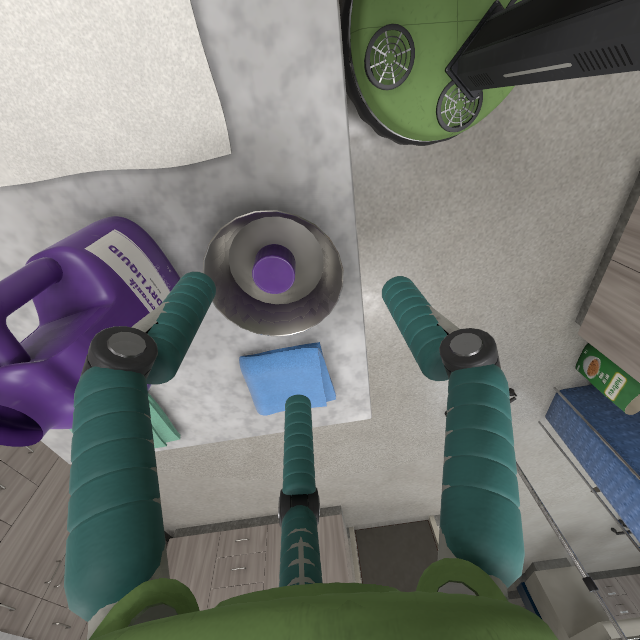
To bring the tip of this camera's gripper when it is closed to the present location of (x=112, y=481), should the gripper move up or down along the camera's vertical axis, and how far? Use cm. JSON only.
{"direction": "down", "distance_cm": 1.8}

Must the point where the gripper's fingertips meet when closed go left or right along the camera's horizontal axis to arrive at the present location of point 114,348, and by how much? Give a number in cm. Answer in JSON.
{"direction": "left", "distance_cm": 3.8}

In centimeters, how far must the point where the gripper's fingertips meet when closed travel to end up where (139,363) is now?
6.9

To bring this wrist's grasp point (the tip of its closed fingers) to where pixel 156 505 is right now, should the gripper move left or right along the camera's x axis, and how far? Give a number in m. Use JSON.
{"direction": "left", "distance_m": 0.021}

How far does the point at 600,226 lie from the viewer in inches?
54.83

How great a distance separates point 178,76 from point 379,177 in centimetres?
103.9

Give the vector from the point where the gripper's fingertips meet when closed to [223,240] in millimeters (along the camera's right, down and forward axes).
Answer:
(-113, -110, 245)

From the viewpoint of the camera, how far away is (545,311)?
166.3 cm

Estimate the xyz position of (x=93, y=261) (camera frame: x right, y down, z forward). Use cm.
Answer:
(-22.4, -5.8, 29.3)

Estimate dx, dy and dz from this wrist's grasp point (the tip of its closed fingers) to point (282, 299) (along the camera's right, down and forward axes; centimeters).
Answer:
(-5.0, -4.2, 33.1)

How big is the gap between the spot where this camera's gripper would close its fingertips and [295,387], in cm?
43.9

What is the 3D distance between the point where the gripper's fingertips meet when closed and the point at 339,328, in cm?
37.7

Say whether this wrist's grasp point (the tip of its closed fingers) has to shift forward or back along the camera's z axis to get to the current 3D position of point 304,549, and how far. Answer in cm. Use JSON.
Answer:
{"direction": "back", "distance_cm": 3.0}

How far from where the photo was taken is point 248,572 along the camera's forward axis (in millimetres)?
2501

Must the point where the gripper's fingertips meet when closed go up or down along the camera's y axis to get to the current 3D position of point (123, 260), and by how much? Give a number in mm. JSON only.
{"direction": "up", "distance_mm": 75}

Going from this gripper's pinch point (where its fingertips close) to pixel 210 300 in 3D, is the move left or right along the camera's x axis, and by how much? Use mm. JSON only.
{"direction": "left", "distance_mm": 32}

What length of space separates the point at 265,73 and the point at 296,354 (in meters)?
0.373

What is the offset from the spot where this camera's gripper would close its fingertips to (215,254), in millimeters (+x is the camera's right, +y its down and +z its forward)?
(-125, -93, 248)

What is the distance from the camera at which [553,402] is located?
2.123m

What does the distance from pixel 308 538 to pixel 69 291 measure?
0.326 metres
